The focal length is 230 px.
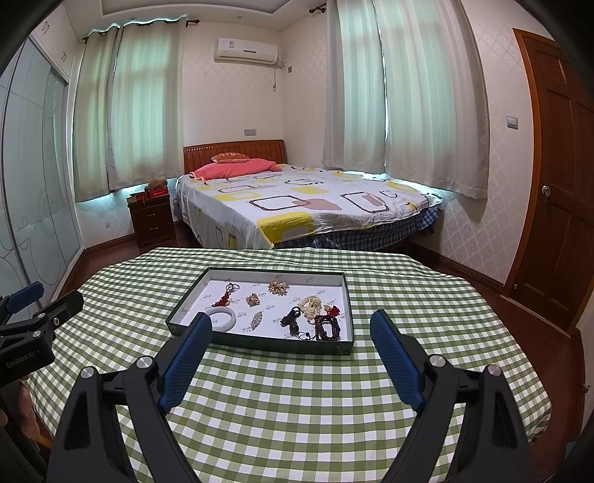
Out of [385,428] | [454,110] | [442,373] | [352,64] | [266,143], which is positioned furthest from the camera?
[266,143]

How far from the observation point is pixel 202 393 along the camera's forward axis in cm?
27.0

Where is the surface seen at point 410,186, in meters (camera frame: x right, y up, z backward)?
(0.936, 0.531, -1.527)

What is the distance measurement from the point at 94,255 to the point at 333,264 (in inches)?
104.11

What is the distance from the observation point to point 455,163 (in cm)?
117.3

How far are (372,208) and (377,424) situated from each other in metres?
1.026

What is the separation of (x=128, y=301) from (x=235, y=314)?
298 mm

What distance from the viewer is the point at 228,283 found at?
0.532 metres

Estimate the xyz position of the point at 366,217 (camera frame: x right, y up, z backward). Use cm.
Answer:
(35.5, 17.3, -100.2)

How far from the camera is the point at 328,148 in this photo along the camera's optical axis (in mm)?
2166

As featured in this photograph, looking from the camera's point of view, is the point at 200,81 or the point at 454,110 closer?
the point at 454,110

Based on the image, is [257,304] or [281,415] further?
[257,304]

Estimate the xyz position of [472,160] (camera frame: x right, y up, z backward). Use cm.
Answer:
(121.9, 63.0, -104.6)

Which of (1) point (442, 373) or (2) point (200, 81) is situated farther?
(2) point (200, 81)

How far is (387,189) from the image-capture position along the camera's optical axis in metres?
1.379

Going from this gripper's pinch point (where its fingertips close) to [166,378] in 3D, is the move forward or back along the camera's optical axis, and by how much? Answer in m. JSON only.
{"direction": "back", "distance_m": 0.064}

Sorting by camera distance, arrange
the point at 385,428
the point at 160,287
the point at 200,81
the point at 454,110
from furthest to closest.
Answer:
the point at 200,81
the point at 454,110
the point at 160,287
the point at 385,428

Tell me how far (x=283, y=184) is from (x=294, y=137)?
1.614 metres

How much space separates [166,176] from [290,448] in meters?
2.633

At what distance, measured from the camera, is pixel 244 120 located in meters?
2.522

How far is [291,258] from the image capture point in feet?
2.233

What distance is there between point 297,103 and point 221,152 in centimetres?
116.5

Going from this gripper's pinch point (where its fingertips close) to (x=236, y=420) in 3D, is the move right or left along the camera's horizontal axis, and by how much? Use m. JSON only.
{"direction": "left", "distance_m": 0.071}

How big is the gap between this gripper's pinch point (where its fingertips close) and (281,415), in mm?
208

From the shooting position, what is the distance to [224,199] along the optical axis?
106.8cm

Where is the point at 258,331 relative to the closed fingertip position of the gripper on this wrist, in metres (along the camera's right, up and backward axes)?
(-0.057, -0.100, -0.264)

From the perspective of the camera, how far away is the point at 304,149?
2.606 m
